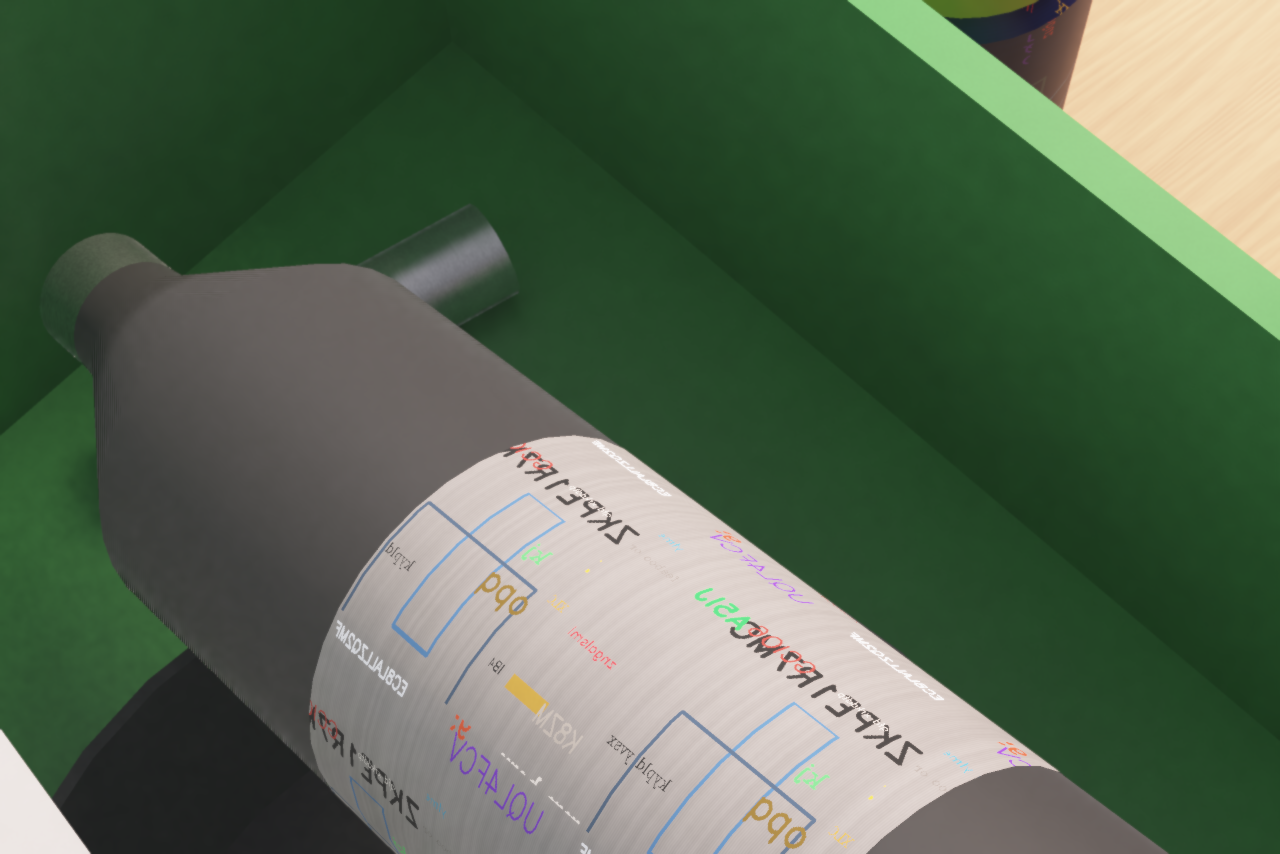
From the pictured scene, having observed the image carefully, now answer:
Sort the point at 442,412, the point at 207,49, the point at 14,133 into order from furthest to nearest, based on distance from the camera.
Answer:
the point at 207,49 → the point at 14,133 → the point at 442,412

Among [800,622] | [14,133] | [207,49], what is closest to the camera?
[800,622]

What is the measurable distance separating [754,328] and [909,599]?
0.086 m

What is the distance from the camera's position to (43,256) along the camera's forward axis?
0.611m

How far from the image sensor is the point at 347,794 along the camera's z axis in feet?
1.519

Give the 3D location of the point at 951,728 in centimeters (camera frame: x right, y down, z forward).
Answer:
(5.1, 5.0, 40.7)

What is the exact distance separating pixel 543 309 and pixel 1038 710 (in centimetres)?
16.9

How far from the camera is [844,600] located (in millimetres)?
632

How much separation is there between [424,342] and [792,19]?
0.111m

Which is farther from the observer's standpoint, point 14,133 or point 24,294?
point 24,294

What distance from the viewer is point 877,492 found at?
2.111 ft

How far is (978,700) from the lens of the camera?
621 mm

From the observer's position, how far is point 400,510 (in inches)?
17.86

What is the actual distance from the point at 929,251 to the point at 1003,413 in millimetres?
55

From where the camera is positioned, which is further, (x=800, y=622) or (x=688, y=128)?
(x=688, y=128)

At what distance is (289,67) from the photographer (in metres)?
0.640

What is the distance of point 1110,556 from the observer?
612mm

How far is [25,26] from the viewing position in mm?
542

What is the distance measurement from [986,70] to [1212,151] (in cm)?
20.5

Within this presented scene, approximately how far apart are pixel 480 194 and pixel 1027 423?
6.88 inches

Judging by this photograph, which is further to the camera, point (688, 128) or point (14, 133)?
point (688, 128)

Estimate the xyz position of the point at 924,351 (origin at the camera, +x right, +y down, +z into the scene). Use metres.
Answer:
(0.070, -0.019, 0.607)

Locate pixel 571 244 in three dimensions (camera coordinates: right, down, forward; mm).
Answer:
(-19, -50, 674)
